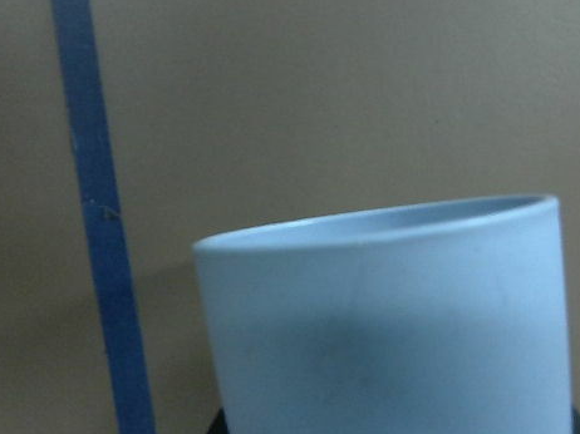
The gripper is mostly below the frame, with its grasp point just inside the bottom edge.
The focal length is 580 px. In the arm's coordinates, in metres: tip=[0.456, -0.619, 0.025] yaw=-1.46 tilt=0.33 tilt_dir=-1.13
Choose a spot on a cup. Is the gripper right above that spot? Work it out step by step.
Cup: pixel (391, 341)
Going straight down, the gripper lands at: (362, 399)
Gap right in the image ≈ -0.025 m, after correcting for the viewing angle (in raw pixels, the point is right of the landing spot)
Gap up in the image ≈ 0.038 m
Image right, in the arm's axes = (cos(yaw), sin(yaw)) = (cos(-1.46), sin(-1.46)) = (0.111, -0.994)
Image up, in the arm's axes = (-sin(yaw), cos(yaw)) = (0.994, 0.111)
Move = gap right · image right + gap up · image up = -0.025 · (0.111, -0.994) + 0.038 · (0.994, 0.111) = (0.035, 0.029) m
Goal = tip + move = (0.456, -0.619) + (0.035, 0.029) = (0.491, -0.590) m
Length of the move = √(0.035² + 0.029²) = 0.045 m
Lined up (within 0.02 m)? 0.045 ≥ 0.02, so no
